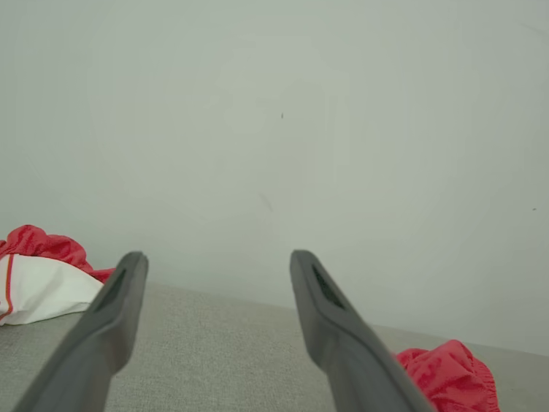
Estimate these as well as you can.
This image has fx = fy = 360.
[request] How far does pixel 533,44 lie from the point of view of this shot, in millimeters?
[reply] 704 millimeters
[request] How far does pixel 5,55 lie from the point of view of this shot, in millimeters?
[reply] 512 millimeters
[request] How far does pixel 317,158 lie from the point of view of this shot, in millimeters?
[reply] 678 millimeters
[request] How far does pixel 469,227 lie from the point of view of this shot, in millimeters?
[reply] 787 millimeters
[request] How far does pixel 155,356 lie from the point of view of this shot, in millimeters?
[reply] 300 millimeters
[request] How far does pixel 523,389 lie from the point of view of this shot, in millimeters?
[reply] 465 millimeters
